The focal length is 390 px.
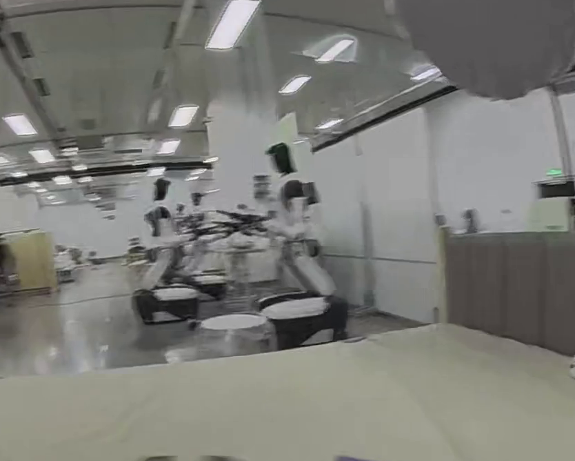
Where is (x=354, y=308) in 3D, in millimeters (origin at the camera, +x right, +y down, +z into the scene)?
(729, 798, 4106)

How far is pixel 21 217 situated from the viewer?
676.4cm

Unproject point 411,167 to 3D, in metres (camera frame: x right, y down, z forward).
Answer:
(1.051, -0.541, 3.243)

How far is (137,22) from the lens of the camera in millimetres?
6384

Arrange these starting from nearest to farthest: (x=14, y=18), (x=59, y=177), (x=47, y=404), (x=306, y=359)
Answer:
(x=47, y=404), (x=306, y=359), (x=14, y=18), (x=59, y=177)

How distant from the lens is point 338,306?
2.930m

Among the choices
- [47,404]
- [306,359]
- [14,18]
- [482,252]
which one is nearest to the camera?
[47,404]

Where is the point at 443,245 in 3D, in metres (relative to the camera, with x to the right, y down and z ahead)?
(0.628, 0.042, 1.517)

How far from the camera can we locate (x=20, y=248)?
6.323 metres

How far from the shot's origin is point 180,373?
103.2 cm

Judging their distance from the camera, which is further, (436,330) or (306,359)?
(436,330)

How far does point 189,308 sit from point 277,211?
160.4 centimetres

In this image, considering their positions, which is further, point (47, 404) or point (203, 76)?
point (203, 76)

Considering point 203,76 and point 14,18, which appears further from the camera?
point 203,76

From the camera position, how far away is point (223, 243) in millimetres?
4907

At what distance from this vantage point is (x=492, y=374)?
0.897 meters

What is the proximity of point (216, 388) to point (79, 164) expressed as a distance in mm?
8366

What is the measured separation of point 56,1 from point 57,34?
411.4 cm

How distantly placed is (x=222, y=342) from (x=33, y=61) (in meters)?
7.963

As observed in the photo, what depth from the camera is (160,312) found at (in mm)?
3884

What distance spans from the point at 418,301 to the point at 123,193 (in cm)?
665.5

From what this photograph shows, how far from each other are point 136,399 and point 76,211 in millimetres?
7716

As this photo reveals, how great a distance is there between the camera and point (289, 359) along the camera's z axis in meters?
1.167
